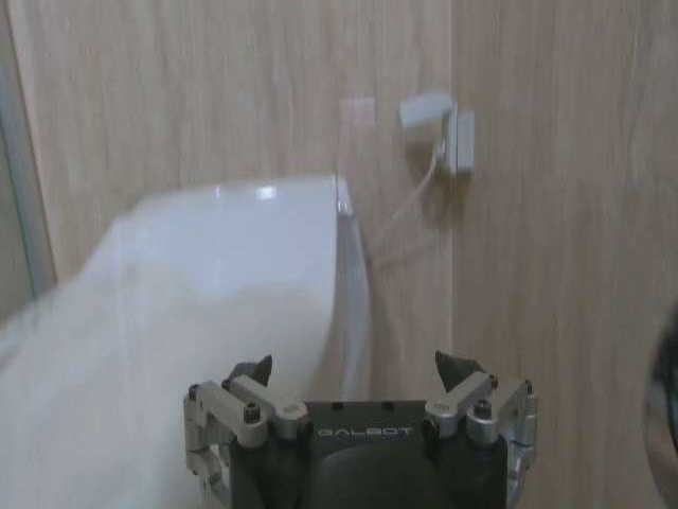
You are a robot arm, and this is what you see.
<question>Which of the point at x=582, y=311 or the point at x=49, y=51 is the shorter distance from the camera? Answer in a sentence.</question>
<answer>Measured from the camera, the closer of the point at x=582, y=311 and the point at x=49, y=51 is the point at x=582, y=311.</answer>
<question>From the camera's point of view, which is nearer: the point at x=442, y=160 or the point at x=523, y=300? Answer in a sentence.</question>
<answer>From the camera's viewpoint, the closer of the point at x=442, y=160 and the point at x=523, y=300 is the point at x=523, y=300.</answer>
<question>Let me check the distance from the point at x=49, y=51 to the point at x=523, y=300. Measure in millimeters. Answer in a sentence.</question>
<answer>The distance of the point at x=49, y=51 from the point at x=523, y=300 is about 1107 mm.</answer>
